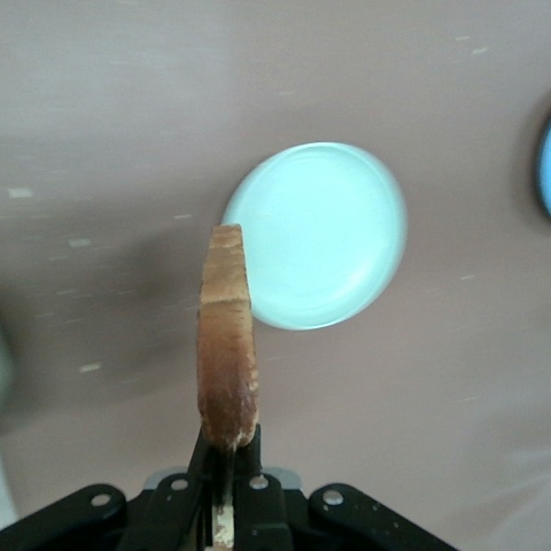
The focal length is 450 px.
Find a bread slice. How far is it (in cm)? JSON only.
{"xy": [226, 361], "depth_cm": 15.0}
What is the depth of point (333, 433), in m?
0.58
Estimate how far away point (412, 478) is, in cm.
64.9
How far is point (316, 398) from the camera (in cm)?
55.6
